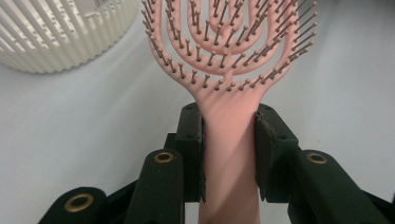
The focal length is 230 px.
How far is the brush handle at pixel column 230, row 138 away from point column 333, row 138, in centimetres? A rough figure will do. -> approx. 14 centimetres
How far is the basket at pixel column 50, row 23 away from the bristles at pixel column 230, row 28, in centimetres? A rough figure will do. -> approx. 15 centimetres
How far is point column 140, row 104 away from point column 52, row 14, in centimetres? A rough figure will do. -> approx. 9 centimetres
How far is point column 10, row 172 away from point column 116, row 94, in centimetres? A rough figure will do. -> approx. 9 centimetres
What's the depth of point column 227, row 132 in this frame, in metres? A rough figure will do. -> approx. 0.08 metres
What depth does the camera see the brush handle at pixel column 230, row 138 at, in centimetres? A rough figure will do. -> approx. 8 centimetres
